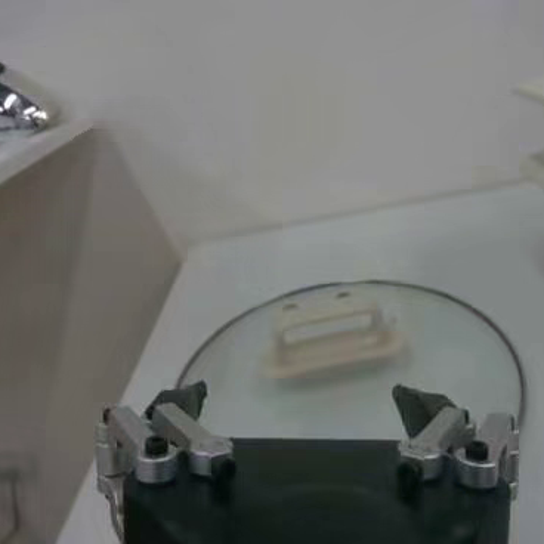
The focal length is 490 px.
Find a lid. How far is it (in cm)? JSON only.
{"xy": [303, 362], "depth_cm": 37.3}
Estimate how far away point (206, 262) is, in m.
0.634
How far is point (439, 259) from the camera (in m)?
0.519
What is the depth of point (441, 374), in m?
0.375
